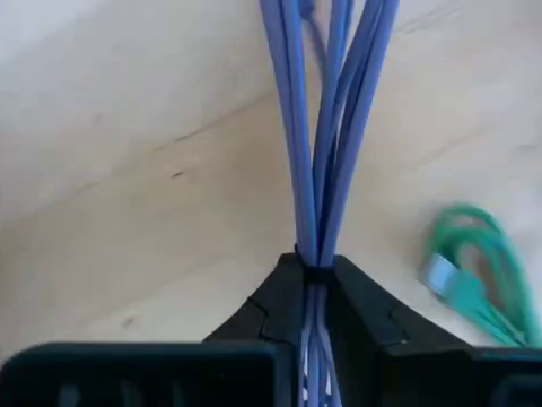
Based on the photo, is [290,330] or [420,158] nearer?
[290,330]

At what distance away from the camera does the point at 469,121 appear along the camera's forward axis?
134 millimetres

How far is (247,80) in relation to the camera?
0.407 feet

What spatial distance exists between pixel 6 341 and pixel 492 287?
20.2cm

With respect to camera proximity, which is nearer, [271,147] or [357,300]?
[357,300]

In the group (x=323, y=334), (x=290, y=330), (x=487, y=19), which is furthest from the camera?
(x=487, y=19)

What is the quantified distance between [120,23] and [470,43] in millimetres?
118

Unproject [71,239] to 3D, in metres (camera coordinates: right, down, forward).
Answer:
(-0.074, 0.013, 0.135)

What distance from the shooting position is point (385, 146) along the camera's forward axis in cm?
13.5

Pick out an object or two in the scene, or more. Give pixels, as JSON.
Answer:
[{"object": "purple cable", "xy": [309, 147]}]

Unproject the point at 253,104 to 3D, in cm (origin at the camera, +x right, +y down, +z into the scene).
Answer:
(-0.6, -3.4, 12.7)

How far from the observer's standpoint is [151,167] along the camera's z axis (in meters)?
0.130

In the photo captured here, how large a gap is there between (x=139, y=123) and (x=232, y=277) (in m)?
0.067

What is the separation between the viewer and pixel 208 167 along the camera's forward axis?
13.2cm

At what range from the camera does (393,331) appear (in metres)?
0.062

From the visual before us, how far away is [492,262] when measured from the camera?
151 millimetres

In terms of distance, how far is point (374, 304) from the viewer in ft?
0.237
